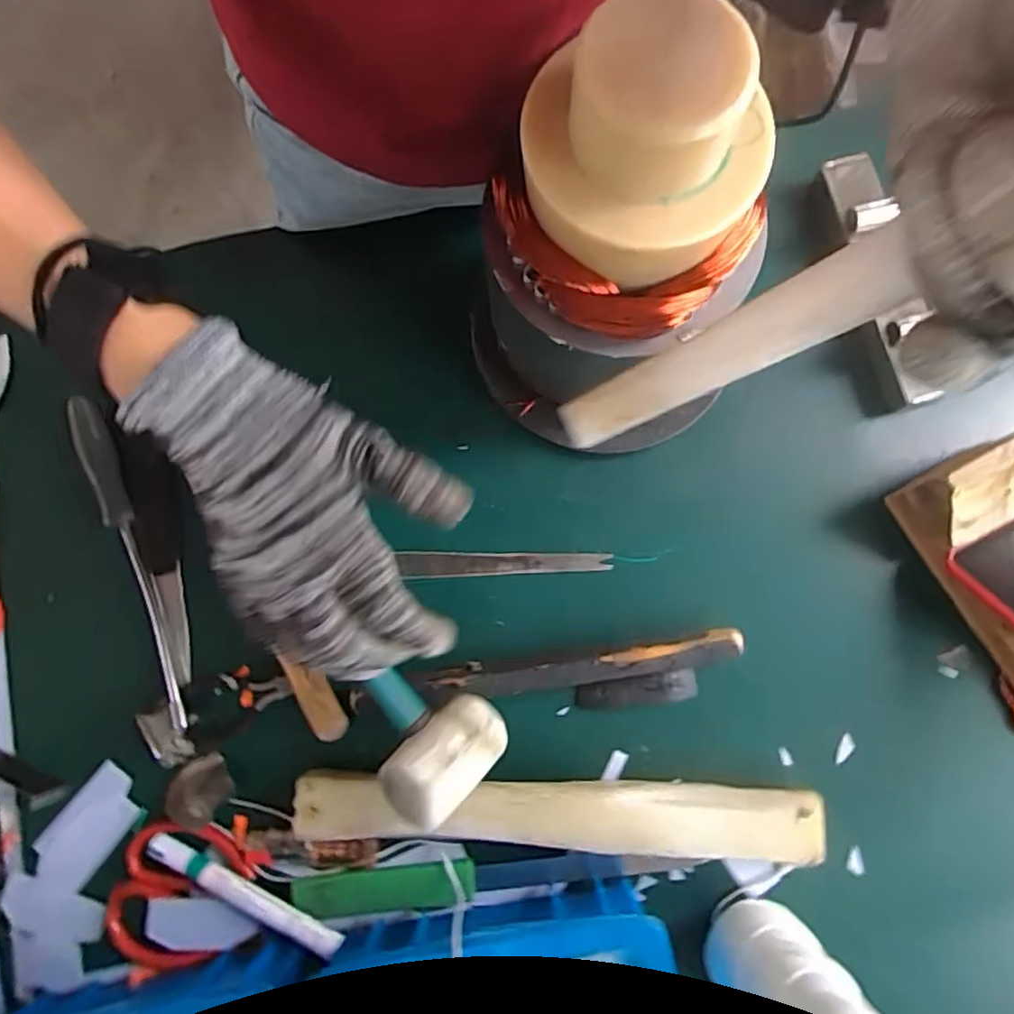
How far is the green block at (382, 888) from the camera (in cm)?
40.6
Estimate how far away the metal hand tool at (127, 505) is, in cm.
44.3
